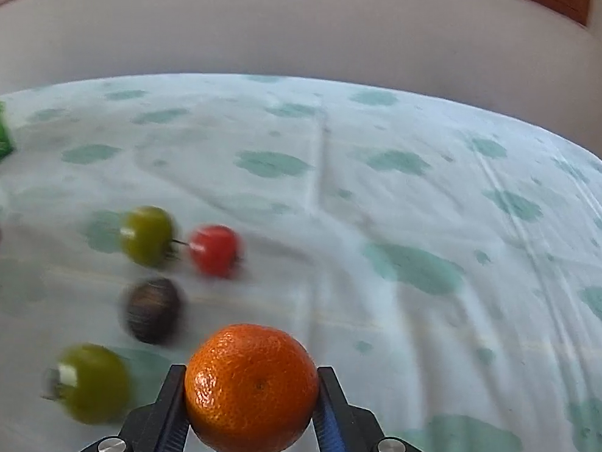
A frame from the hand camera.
the small red tomato @ [212, 243] grasp width ... 28 millimetres
d(the small red tomato @ [212, 243], the green tomato @ [144, 232]) ... 41 millimetres
deeper object, the green tomato @ [144, 232] vs the dark fruit @ [155, 304] ... the green tomato
the small red tomato @ [212, 243] range from camera ... 212 millimetres
